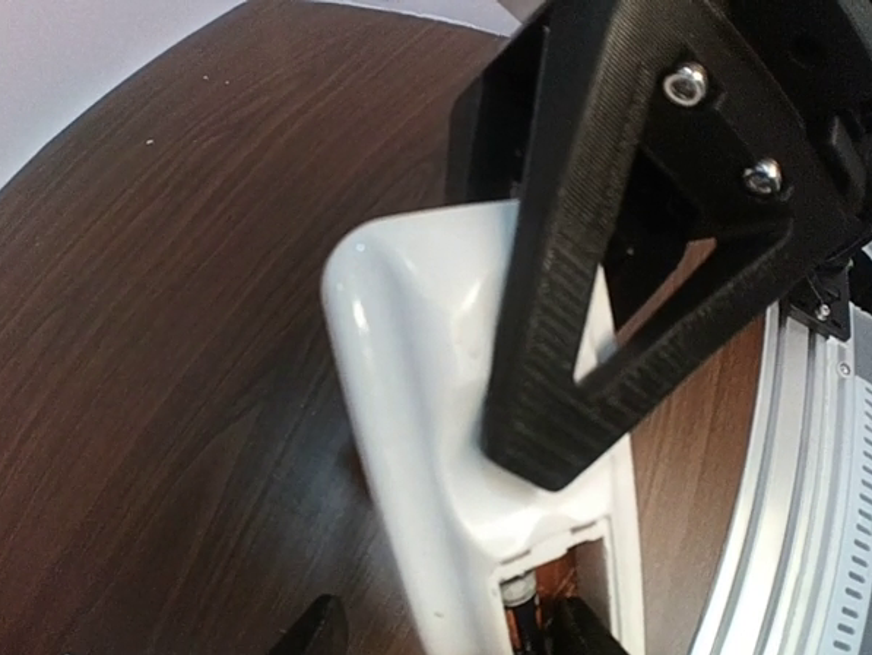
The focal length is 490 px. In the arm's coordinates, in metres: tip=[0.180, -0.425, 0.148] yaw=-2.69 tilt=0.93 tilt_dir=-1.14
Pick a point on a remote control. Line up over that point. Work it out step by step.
Remote control: pixel (402, 410)
Where the gripper would land: (448, 620)
Offset right in the picture ≈ -0.009 m
Offset up in the picture ≈ 0.030 m
Picture right, in the arm's axes = (cos(yaw), sin(yaw)) = (cos(-2.69), sin(-2.69)) = (-0.900, -0.436)
Picture up, in the arm's axes = (-sin(yaw), cos(yaw)) = (0.436, -0.900)
Move = offset right × picture right + offset up × picture up = -0.009 × (-0.900, -0.436) + 0.030 × (0.436, -0.900) = (0.021, -0.023) m
New position = tip + move = (0.180, -0.425) + (0.021, -0.023) = (0.201, -0.448) m
Length of the move = √(0.021² + (-0.023)²) = 0.031 m
Lined up before the move (within 0.02 m)? 0.031 ≥ 0.02, so no
